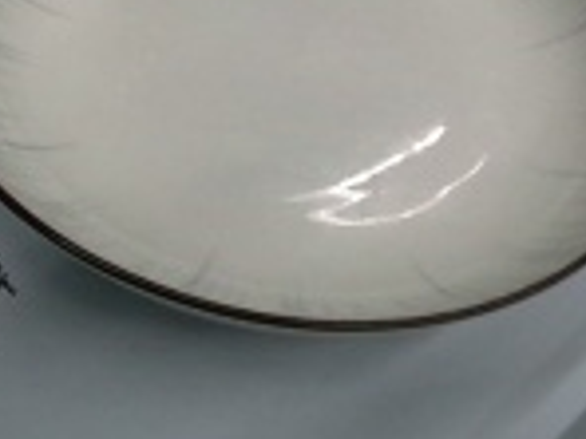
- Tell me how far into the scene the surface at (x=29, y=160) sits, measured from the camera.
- 20.2 centimetres
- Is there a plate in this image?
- yes
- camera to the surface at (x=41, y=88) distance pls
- 21.5 centimetres
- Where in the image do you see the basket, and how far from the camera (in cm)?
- not in frame
